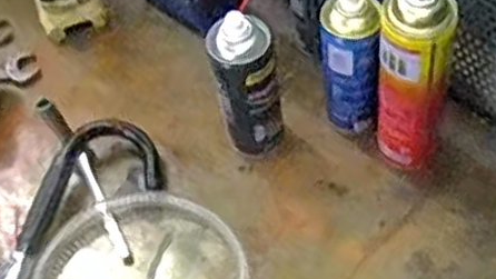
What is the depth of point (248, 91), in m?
0.782
